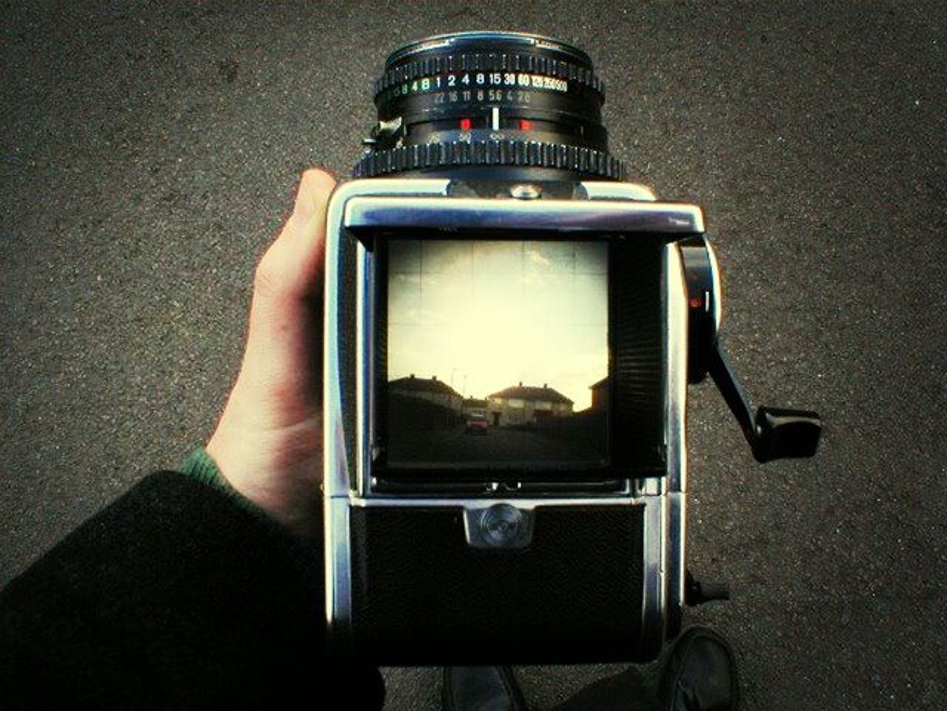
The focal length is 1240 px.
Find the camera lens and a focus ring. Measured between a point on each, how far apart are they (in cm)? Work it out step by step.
Camera lens: at (489, 110), depth: about 36.9 cm
Focus ring: at (490, 157), depth: about 35.1 cm
Difference in the image plane: about 1.7 cm
Depth difference = 36.9 - 35.1 = 1.8 cm
Total distance = sqrt(difference in the image plane^2 + depth difference^2) = sqrt(1.7^2 + 1.8^2) = 2.5 cm
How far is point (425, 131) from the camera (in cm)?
37.4
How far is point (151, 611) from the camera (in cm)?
36.7
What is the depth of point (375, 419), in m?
0.333
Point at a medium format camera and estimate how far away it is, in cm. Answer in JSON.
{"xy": [515, 371], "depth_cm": 33.4}
